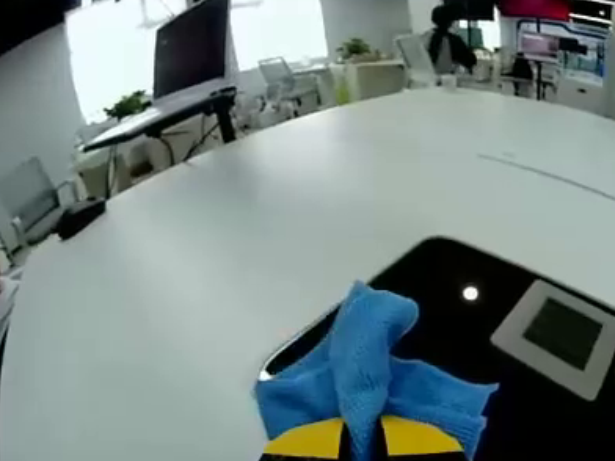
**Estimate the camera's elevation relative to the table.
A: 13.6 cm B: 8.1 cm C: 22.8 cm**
A

